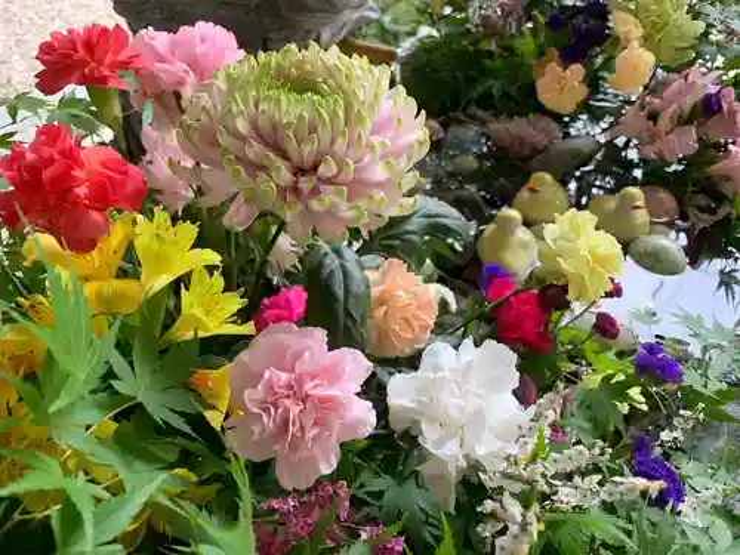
Edge to edge, the green chrysanthemum at (307, 142) spans 0.114 m.
The width of the pink carnation at (298, 403) is 0.067 m.
Relative to the camera, the pink carnation at (298, 403) sits at a depth of 0.684 m.
The camera is separated from the yellow alstroemeria at (91, 259) by 0.693 m.
